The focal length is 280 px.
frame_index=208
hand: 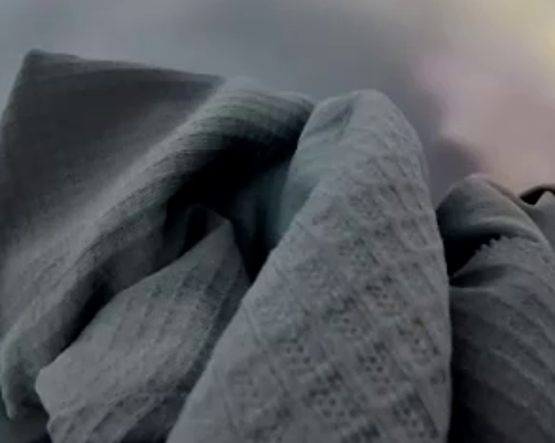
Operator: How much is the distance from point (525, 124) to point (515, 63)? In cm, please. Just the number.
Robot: 7.7
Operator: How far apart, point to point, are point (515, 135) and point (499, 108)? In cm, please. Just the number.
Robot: 3.1
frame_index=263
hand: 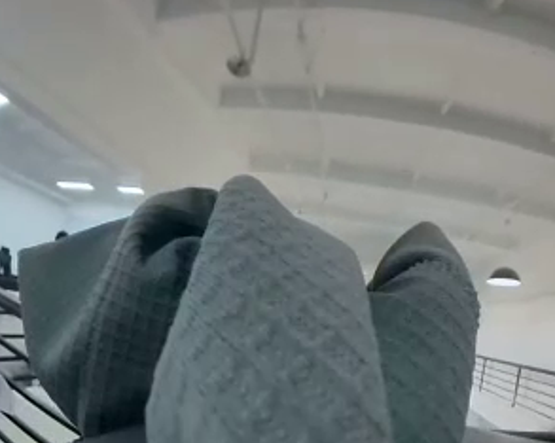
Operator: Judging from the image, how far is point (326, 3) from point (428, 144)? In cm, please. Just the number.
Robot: 235.1
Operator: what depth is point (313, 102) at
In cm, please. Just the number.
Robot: 323.1
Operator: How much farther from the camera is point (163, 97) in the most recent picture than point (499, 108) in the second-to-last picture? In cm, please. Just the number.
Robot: 264.6
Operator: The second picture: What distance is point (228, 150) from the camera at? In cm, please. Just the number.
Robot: 434.5
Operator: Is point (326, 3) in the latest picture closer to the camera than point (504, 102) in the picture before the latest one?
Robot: no
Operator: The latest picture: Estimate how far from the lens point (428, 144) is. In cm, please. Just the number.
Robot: 350.9
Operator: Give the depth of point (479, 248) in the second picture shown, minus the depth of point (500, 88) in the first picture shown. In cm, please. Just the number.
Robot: 507.3
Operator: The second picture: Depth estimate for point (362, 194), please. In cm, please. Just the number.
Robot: 499.9
